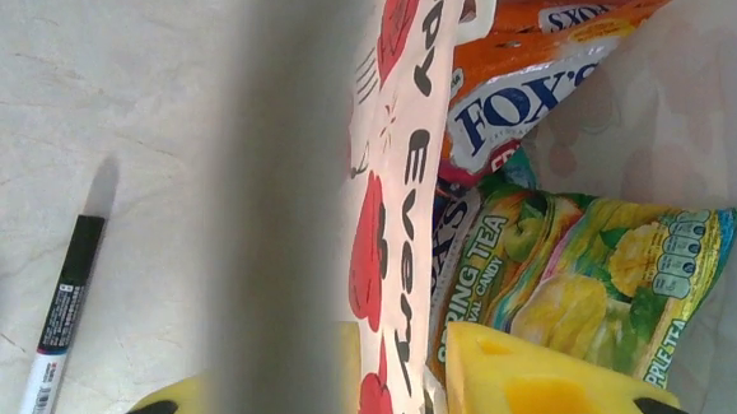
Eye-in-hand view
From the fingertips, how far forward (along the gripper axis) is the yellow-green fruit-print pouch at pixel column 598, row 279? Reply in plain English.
8.3 cm.
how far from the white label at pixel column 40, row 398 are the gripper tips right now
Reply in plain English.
I estimate 30.3 cm.
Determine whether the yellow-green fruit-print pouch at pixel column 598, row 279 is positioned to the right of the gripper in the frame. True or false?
true
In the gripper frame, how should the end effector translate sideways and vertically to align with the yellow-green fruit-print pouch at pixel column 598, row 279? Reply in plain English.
Go 7.5 cm right and 5.2 cm down.
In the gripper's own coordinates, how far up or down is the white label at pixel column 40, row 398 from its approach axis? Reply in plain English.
Go 17.7 cm down.
